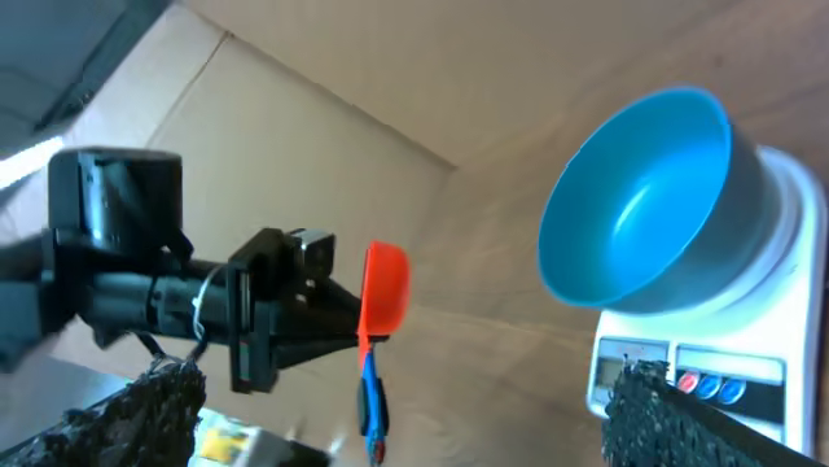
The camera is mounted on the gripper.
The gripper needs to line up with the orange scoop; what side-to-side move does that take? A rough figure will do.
left: 17 mm
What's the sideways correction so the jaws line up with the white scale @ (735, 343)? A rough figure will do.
right: 202 mm
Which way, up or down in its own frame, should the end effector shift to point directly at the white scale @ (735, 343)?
down
